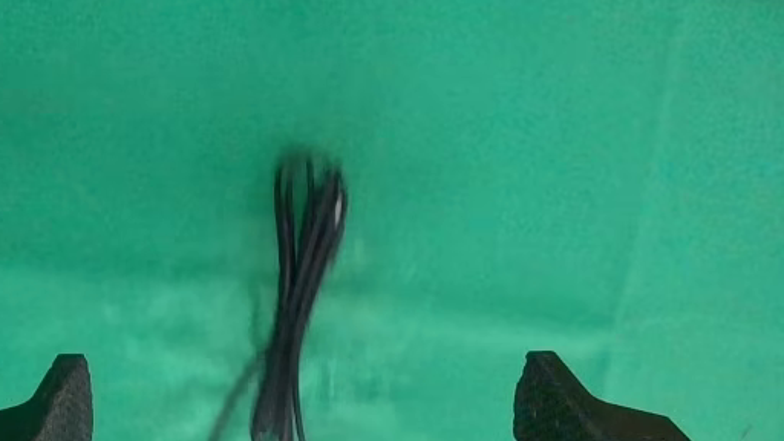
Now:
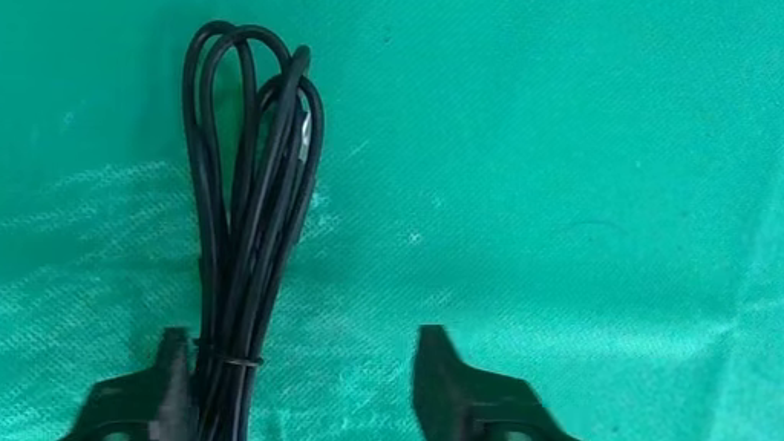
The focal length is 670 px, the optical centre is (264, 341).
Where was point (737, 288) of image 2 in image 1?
[616, 311]
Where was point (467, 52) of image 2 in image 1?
[444, 170]
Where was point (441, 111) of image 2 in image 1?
[429, 201]
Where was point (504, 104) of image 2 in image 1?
[465, 198]
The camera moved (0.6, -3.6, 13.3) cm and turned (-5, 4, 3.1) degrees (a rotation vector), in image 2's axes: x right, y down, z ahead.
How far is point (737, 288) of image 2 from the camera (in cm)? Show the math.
Same point in image 1: (616, 311)
Lens distortion: small
Corrected for the turn = (616, 311) rotated by (5, -4, -3.1) degrees = (557, 237)
Shift in x = 557 - 737 = -180 px
Pixels from centre = 557 - 264 = 293 px
Depth = (focal length * move right - pixels from centre * move ahead) / shift = (670 * 0.6 - 293 * 13.3) / (-180) = (402 - 3896.9) / (-180) = -3494.9 / (-180) = 19.4 cm
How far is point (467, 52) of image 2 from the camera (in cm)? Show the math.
Same point in image 1: (444, 170)
Lens distortion: small
Corrected for the turn = (444, 170) rotated by (5, -4, -3.1) degrees = (388, 101)
Shift in x = 388 - 467 = -79 px
Pixels from centre = 388 - 264 = 124 px
Depth = (focal length * move right - pixels from centre * move ahead) / shift = (670 * 0.6 - 124 * 13.3) / (-79) = (402 - 1649.2) / (-79) = -1247.2 / (-79) = 15.8 cm
